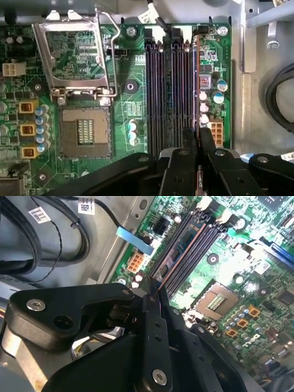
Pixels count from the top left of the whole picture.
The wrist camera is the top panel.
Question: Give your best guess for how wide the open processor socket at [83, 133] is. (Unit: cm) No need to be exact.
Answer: 4cm

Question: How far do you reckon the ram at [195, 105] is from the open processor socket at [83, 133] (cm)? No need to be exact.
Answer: 9cm

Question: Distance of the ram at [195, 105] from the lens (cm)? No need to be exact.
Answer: 19cm

